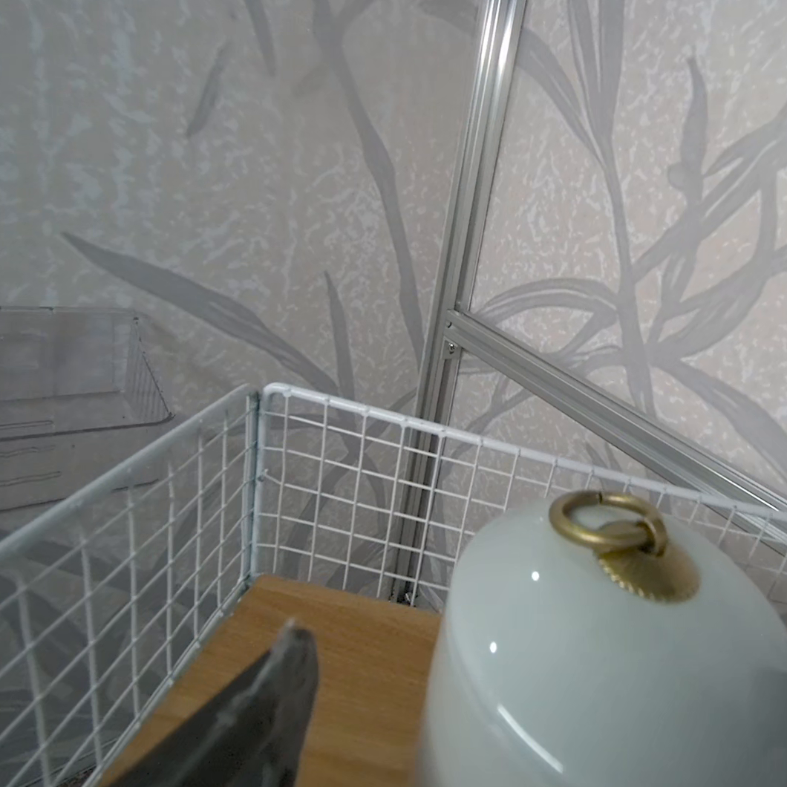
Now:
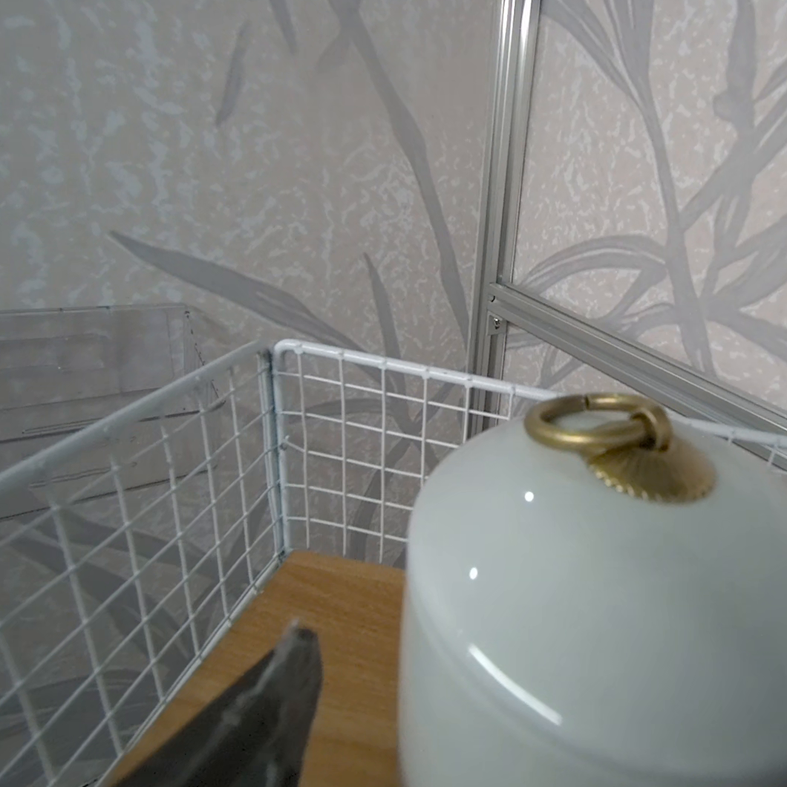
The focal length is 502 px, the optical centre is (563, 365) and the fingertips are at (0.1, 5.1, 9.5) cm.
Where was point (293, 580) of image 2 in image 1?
[261, 604]
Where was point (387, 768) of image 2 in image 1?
[353, 777]
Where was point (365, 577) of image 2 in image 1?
[329, 603]
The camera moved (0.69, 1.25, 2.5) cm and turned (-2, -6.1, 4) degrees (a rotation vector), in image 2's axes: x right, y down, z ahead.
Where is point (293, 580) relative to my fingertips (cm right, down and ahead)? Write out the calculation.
In image 1: (261, 604)
Lens distortion: small
With the camera's turn undone = (261, 604) rotated by (2, 6.1, -4) degrees = (349, 588)
Shift in x = 349 - 293 = 56 px
Pixels from centre = 349 - 563 = -214 px
Depth = (focal length * move right - pixels from centre * move ahead) / shift = (502 * 0.69 - (-214) * 2.5) / 56 = (346.38 - (-535)) / 56 = 881.38 / 56 = 15.7 cm
Right of the camera ~ -8.4 cm
Down from the camera ~ 6.3 cm
From the fingertips = (right, down, depth) - fingertips = (-8.4, 6.3, 15.7) - (0.1, 5.1, 9.5) = (-8.5, 1.2, 6.2) cm
Between the fingers? no
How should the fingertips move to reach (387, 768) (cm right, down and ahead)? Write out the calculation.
In image 1: (353, 777)
Lens distortion: small
With the camera's turn undone = (353, 777) rotated by (2, 6.1, -4) degrees = (444, 746)
Shift in x = 444 - 387 = 57 px
Pixels from centre = 444 - 563 = -119 px
Depth = (focal length * move right - pixels from centre * move ahead) / shift = (502 * 0.69 - (-119) * 2.5) / 57 = (346.38 - (-297.5)) / 57 = 643.88 / 57 = 11.3 cm
Right of the camera ~ -4.0 cm
Down from the camera ~ 8.5 cm
From the fingertips = (right, down, depth) - fingertips = (-4.0, 8.5, 11.3) - (0.1, 5.1, 9.5) = (-4.1, 3.4, 1.8) cm
Between the fingers? no
